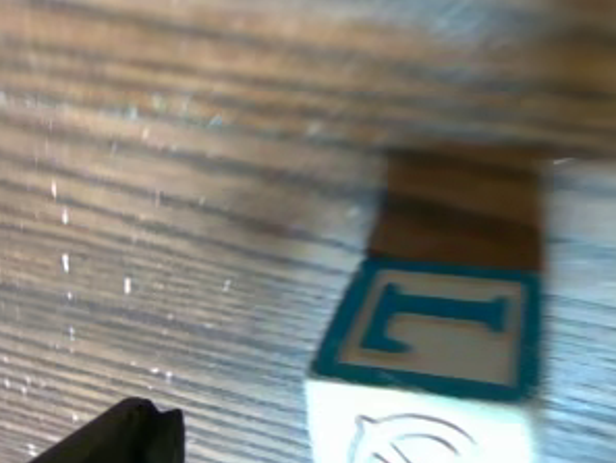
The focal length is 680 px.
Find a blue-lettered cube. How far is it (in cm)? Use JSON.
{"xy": [422, 385], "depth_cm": 8.2}
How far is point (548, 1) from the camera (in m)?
0.09
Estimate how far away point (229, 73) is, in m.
0.10
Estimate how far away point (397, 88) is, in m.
0.10
